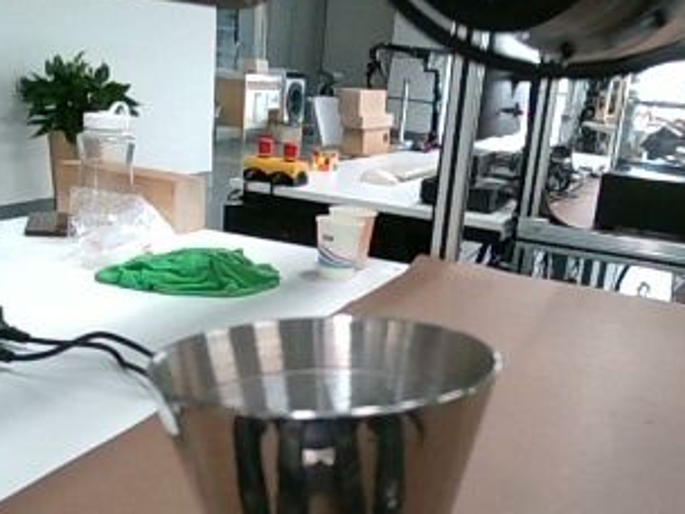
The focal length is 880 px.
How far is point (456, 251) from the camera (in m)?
1.473
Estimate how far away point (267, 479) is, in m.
0.100
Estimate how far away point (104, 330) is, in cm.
95.7
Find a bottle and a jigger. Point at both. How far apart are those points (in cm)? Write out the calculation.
Bottle: at (104, 143), depth ≈ 131.1 cm
Jigger: at (325, 431), depth ≈ 9.6 cm
Difference across the image ≈ 56.1 cm
Depth difference = 131.1 - 9.6 = 121.5 cm
Straight-line distance = sqrt(difference across the image^2 + depth difference^2) = sqrt(56.1^2 + 121.5^2) = 133.8 cm
